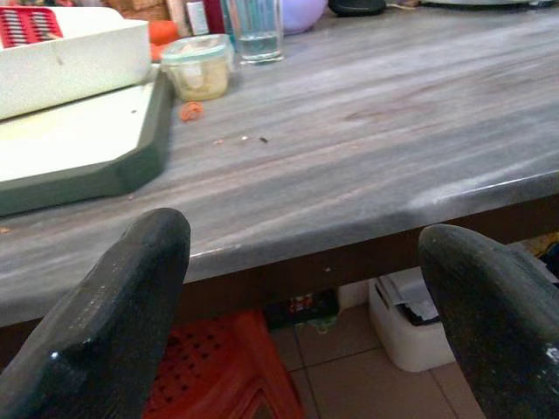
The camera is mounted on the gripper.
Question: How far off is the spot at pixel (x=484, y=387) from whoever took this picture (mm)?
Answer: 73 millimetres.

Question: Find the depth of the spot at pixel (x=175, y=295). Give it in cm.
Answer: 8.8 centimetres.

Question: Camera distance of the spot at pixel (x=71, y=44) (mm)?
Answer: 279 millimetres.

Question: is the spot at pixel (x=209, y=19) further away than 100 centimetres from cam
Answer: No.

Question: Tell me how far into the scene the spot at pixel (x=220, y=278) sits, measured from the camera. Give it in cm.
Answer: 15.9 centimetres.

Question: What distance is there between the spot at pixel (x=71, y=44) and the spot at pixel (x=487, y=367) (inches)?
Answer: 13.3 inches.

